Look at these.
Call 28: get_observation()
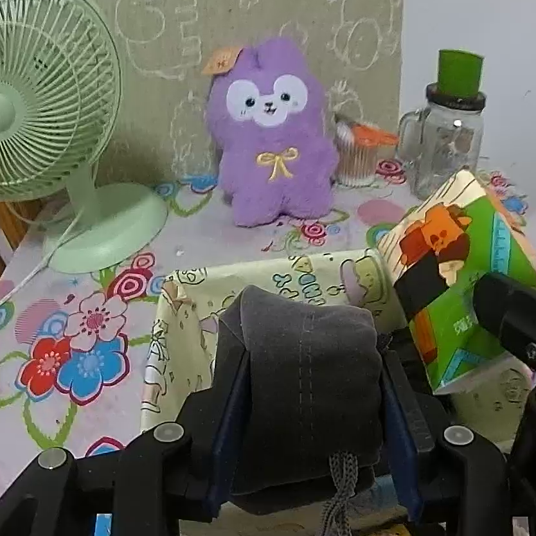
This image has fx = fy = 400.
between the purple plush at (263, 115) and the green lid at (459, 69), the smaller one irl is the green lid.
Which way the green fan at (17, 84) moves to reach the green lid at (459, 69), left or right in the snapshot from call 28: right.
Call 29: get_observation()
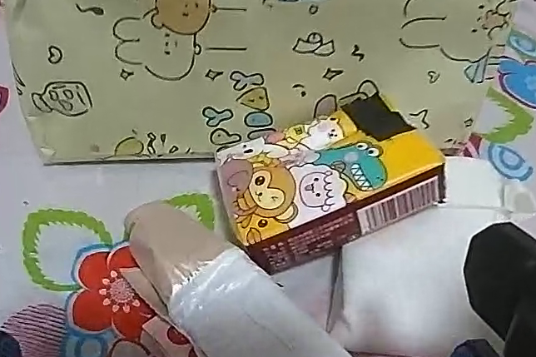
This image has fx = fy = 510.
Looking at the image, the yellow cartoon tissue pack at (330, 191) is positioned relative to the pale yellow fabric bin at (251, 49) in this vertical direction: down.
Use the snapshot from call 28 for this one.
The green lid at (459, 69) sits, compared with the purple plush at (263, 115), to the right in the photo.
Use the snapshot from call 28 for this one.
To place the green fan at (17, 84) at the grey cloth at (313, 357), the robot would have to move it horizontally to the right in the image.
